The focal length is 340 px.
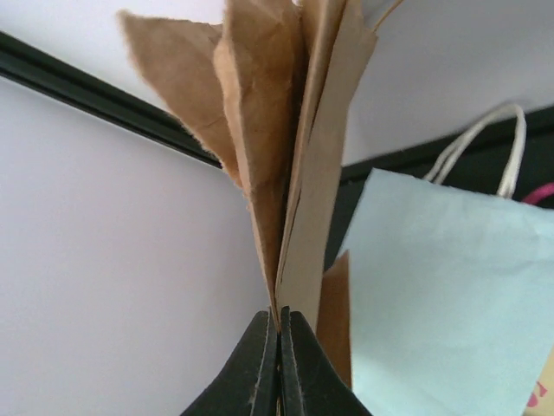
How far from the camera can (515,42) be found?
0.845 ft

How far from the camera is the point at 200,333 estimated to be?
1.423 feet

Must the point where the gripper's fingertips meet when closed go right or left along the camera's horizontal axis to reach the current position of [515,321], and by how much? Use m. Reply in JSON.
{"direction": "right", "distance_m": 0.183}

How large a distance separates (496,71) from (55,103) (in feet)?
1.43

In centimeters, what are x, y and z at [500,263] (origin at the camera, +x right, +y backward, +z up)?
(18.3, -27.6, -4.4)

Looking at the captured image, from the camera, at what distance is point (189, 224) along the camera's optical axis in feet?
1.47

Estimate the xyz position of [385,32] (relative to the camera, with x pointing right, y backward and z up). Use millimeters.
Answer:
(85, -264, 139)

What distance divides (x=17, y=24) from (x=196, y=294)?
33.4 centimetres

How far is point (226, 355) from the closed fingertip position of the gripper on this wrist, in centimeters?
39.8

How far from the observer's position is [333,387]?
0.178 ft

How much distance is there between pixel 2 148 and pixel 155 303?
8.86 inches

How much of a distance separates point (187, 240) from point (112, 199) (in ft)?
0.34

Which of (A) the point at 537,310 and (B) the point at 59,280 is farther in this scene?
(B) the point at 59,280

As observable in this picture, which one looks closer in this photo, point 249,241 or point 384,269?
point 384,269

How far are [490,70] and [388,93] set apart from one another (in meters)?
0.09

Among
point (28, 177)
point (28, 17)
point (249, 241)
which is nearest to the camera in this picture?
point (28, 17)

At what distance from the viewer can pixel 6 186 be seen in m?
0.33

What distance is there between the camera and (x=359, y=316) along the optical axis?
35.9cm

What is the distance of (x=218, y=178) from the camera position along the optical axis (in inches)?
19.12

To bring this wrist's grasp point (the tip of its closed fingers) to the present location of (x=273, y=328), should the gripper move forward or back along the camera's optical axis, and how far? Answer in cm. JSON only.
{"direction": "back", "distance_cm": 1.7}

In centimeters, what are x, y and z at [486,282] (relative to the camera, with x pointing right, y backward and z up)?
(17.4, -28.0, -6.1)

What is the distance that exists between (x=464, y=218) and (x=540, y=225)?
0.186ft

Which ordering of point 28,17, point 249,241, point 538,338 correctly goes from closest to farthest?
point 538,338 < point 28,17 < point 249,241

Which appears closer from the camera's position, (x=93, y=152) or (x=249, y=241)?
(x=93, y=152)

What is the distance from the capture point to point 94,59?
33.6cm

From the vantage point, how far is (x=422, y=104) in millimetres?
340

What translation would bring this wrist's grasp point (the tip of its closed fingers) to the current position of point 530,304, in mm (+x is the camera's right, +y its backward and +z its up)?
(192, -159, -39)
